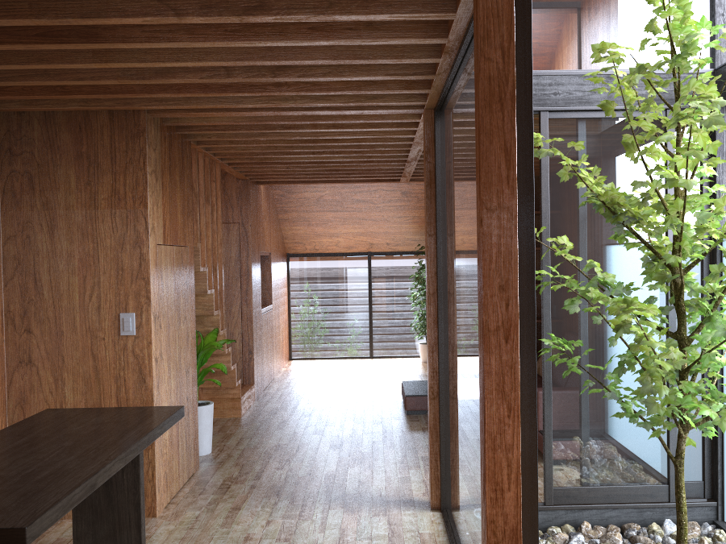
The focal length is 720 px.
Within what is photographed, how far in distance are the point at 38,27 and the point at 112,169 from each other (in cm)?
135

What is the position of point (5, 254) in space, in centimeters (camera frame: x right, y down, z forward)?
(-201, -10, 409)

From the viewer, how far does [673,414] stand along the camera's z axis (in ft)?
9.76

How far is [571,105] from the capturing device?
4.04m

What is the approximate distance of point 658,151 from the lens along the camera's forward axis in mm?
2865

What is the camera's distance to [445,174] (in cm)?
374

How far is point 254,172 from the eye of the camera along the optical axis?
6889 millimetres

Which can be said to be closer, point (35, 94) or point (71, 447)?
point (71, 447)

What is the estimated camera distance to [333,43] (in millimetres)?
2797

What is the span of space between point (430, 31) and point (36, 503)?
2.14 m

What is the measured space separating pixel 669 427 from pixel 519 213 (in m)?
1.61

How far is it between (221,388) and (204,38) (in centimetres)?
444

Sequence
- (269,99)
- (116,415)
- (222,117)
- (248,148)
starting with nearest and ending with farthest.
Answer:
(116,415), (269,99), (222,117), (248,148)

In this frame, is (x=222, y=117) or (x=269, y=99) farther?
(x=222, y=117)

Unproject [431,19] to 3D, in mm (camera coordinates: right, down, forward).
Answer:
(245, -894, 2535)

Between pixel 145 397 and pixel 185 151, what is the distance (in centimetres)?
174

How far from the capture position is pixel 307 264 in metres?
10.5

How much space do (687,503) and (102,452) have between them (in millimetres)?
3214

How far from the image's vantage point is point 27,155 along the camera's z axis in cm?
407

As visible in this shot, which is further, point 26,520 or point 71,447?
point 71,447

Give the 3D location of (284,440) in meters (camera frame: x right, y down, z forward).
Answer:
(-0.63, 1.36, 5.78)

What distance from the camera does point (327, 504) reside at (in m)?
4.23

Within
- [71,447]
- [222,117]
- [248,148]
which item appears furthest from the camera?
[248,148]
